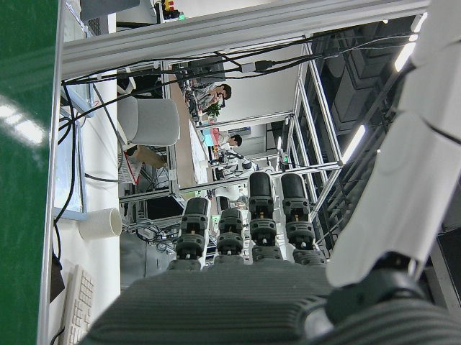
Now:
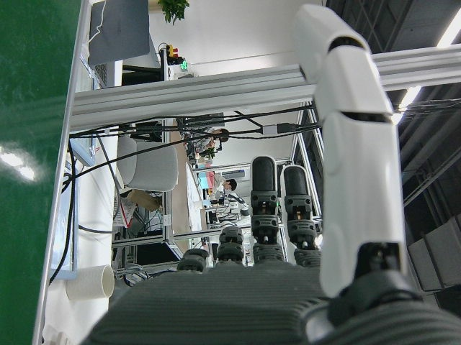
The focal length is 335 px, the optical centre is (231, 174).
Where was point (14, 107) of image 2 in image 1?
[10, 45]
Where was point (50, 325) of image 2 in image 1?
[66, 259]
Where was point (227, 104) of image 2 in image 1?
[206, 45]
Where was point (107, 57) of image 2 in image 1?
[100, 11]
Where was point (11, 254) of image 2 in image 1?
[20, 163]
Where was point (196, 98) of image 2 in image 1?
[177, 41]
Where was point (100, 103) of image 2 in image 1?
[89, 50]
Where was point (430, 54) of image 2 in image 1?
out of view
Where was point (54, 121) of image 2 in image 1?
[46, 60]
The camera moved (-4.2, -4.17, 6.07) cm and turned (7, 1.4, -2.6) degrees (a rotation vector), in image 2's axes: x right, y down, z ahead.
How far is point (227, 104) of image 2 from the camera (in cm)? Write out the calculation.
Same point in image 1: (206, 45)
Lens distortion: small
Corrected for the turn = (206, 45) rotated by (-7, -1.4, 2.6) degrees = (204, 89)
Shift in x = 204 − 227 = -23 px
Pixels from centre = 204 − 231 = -27 px
Depth = (focal length × move right − pixels from centre × move ahead) ÷ shift = (335 × (-4.2) − (-27) × 6.07) ÷ (-23) = (-1407 − (-163.89)) ÷ (-23) = -1243.11 ÷ (-23) = 54.0 cm
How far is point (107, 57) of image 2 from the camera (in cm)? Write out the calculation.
Same point in image 1: (100, 11)
Lens distortion: small
Corrected for the turn = (100, 11) rotated by (-7, -1.4, 2.6) degrees = (104, 52)
Shift in y = 52 − 57 = -5 px, too small to triangulate
Depth ≈ 116.2 cm
